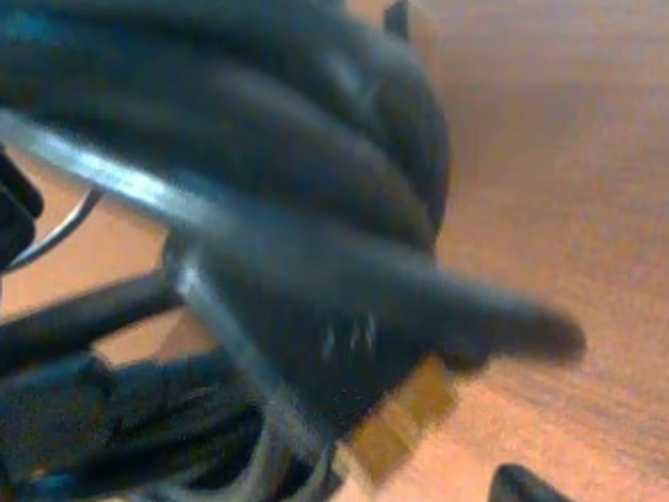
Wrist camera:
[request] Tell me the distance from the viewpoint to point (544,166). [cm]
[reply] 65.6 centimeters.
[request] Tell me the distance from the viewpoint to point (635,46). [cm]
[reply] 66.3 centimeters.
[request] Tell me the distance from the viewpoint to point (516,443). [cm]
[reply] 51.5 centimeters.
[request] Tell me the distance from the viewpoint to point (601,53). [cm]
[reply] 69.0 centimeters.
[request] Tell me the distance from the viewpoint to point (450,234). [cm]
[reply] 69.1 centimeters.
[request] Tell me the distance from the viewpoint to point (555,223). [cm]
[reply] 60.9 centimeters.
